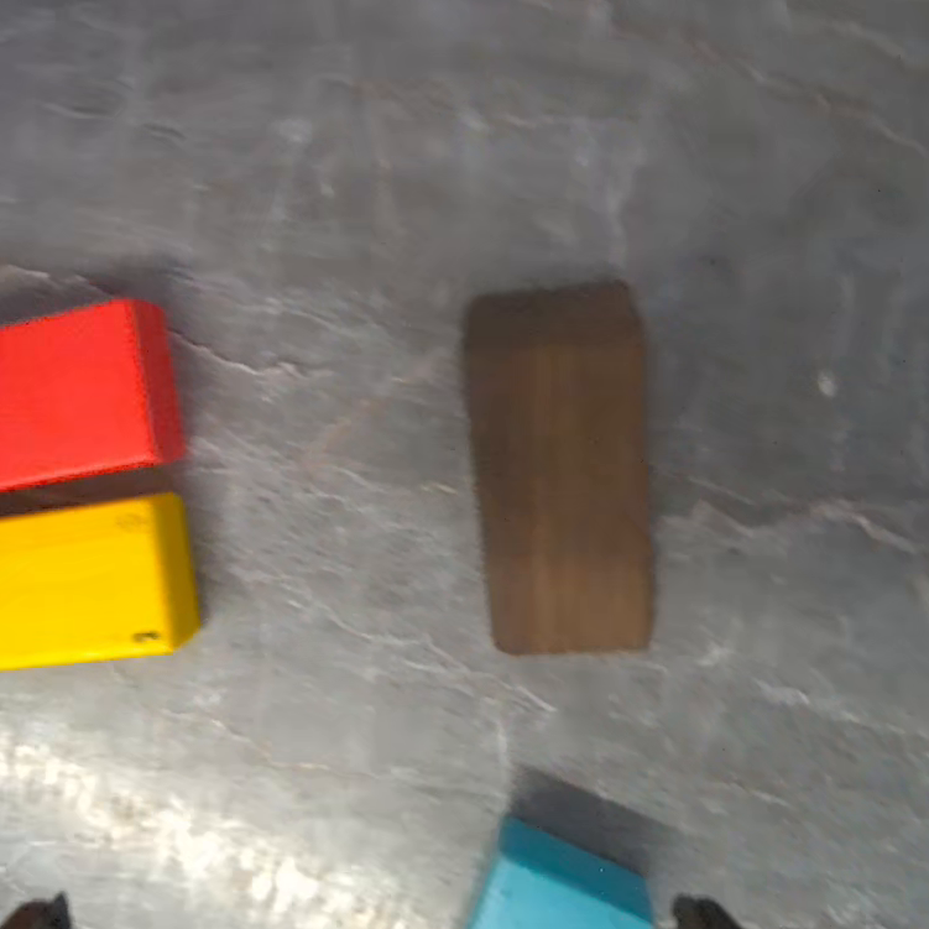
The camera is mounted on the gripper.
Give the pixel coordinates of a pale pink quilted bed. Not in frame.
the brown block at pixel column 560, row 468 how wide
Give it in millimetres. 29mm.
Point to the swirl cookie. No swirl cookie in this image.
